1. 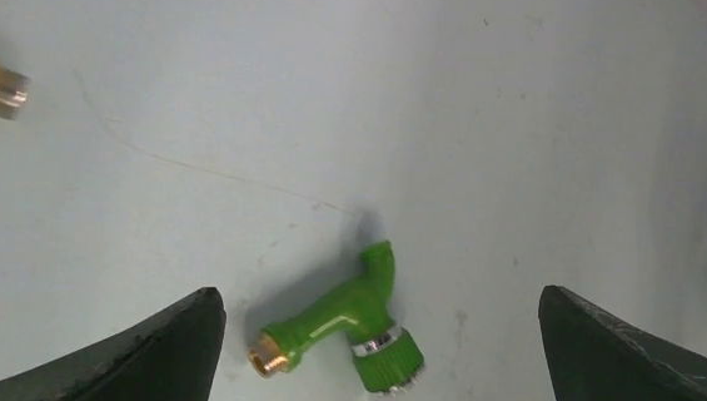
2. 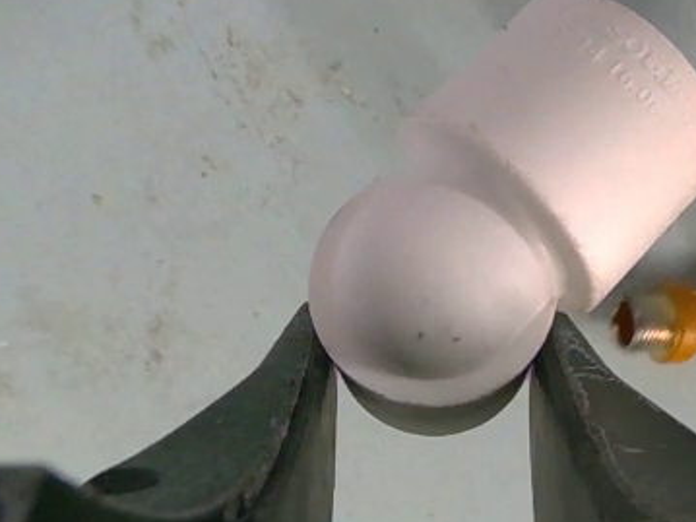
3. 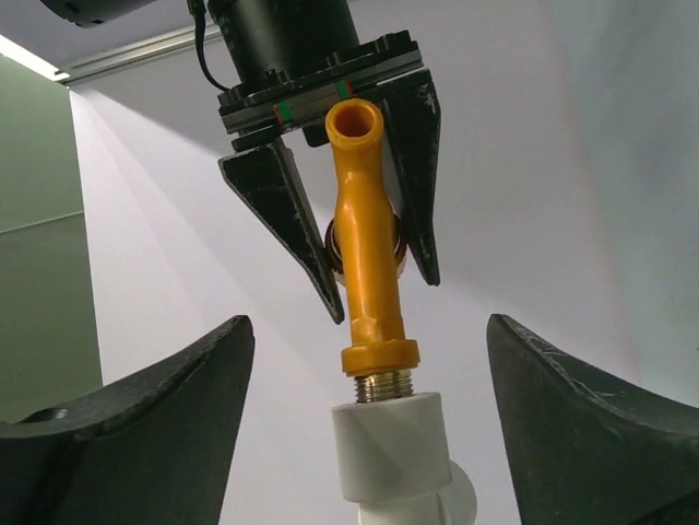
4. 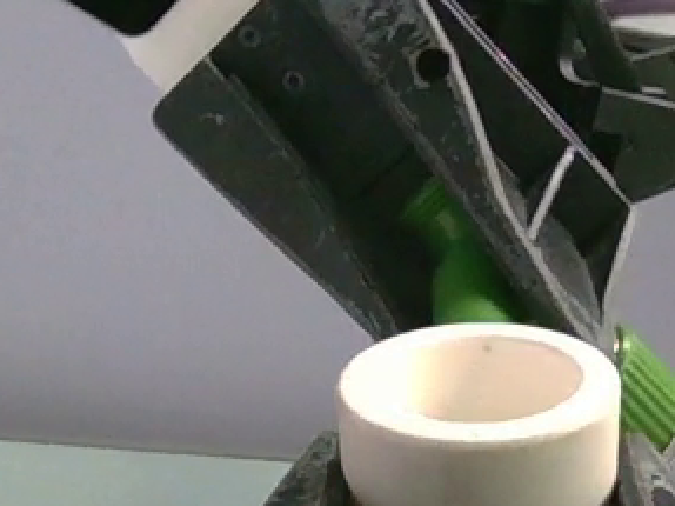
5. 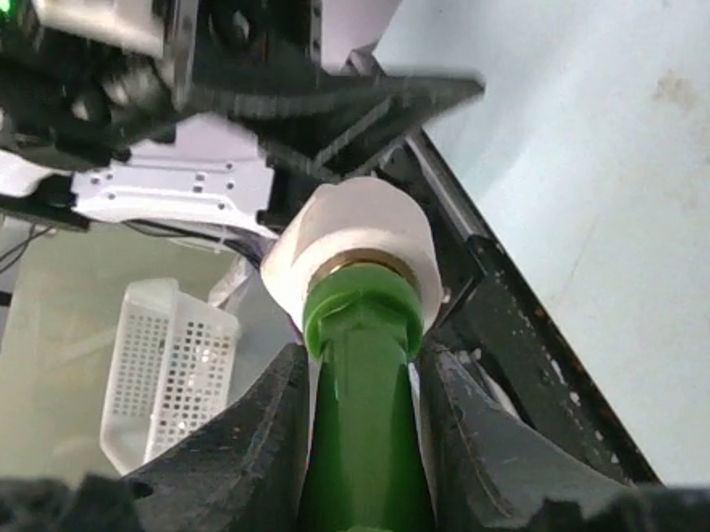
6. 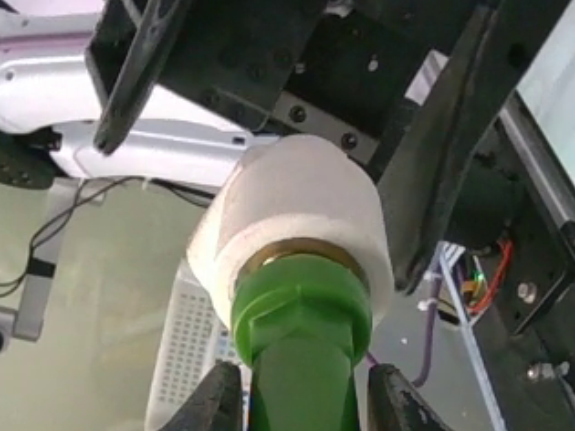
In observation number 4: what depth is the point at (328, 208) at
0.233 m
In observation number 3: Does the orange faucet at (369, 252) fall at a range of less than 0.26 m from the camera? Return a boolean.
true
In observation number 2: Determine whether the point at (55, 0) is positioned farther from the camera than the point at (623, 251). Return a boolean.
true
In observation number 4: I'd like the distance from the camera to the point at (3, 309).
0.961 m
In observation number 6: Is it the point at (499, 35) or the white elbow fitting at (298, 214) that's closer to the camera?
the white elbow fitting at (298, 214)
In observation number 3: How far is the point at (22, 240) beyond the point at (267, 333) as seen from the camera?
0.297 m
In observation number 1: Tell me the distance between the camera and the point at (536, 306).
0.420 m
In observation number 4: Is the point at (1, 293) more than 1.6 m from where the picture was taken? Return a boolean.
false
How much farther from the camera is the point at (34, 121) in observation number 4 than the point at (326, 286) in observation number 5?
0.740 m
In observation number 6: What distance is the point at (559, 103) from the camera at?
0.577 m
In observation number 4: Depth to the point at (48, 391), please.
0.981 m
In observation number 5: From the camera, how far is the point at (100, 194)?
0.593 m
